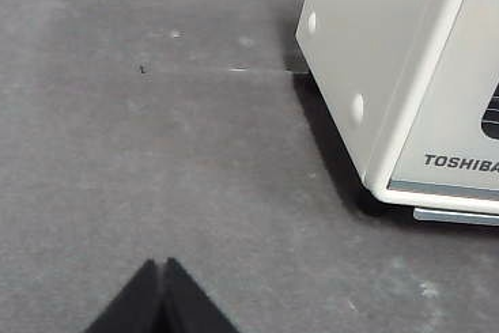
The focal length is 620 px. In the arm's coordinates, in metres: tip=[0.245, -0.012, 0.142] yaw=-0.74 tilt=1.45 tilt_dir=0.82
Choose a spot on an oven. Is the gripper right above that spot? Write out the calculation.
Oven: at (452, 4)
Spot straight below the gripper: below the picture
Offset right in the picture ≈ 0.123 m
Offset up in the picture ≈ 0.168 m
Picture right, in the arm's axes = (cos(yaw), sin(yaw)) = (cos(-0.74), sin(-0.74)) = (0.738, -0.674)
Picture up, in the arm's axes = (-sin(yaw), cos(yaw)) = (0.674, 0.738)
Move = offset right × picture right + offset up × picture up = 0.123 × (0.738, -0.674) + 0.168 × (0.674, 0.738) = (0.204, 0.041) m
New position = tip + move = (0.245, -0.012) + (0.204, 0.041) = (0.449, 0.029) m
Distance to move = √(0.204² + 0.041²) = 0.208 m
Lined up (within 0.02 m)? 0.208 ≥ 0.02, so no
